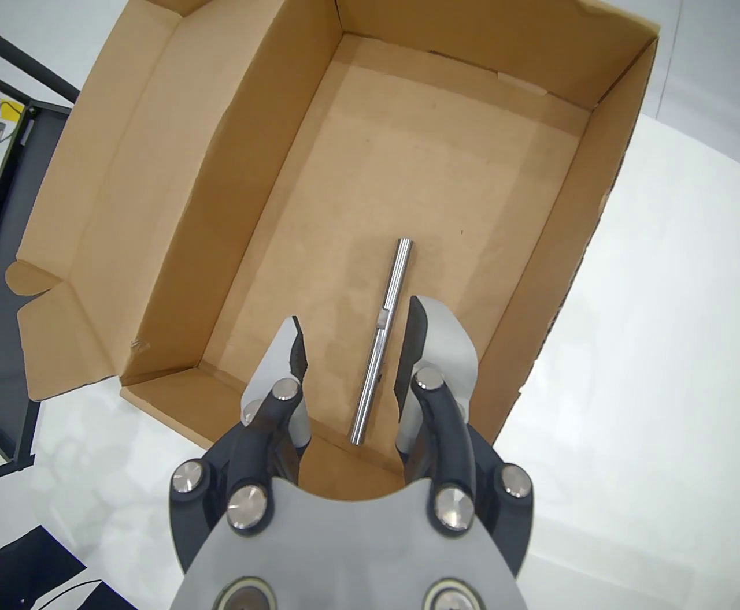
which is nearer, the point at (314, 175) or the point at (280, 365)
The point at (280, 365)
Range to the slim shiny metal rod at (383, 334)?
19.7cm
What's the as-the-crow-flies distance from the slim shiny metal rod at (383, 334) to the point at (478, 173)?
14.2cm
